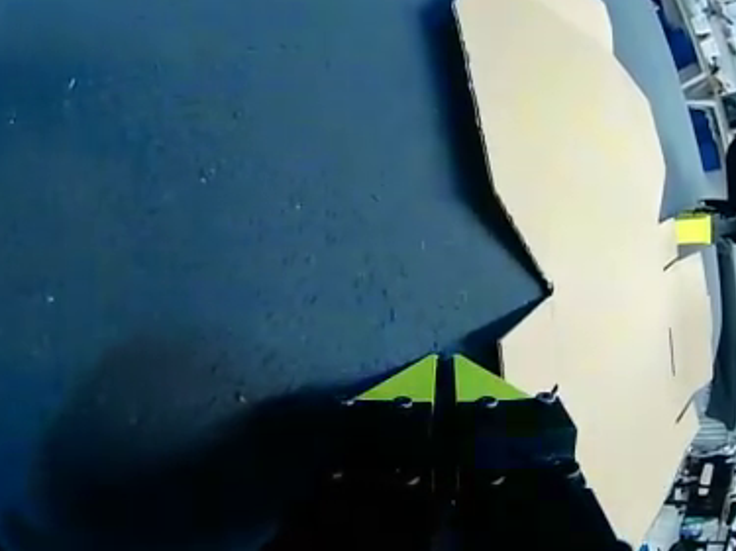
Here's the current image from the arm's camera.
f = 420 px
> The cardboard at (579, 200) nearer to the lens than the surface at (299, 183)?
Nope.
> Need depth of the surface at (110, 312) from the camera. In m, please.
0.063 m.
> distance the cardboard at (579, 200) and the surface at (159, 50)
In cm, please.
16.8 cm.
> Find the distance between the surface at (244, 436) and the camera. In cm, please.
7.6 cm.
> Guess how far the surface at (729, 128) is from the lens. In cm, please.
268.9 cm.
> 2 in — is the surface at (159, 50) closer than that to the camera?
Nope.
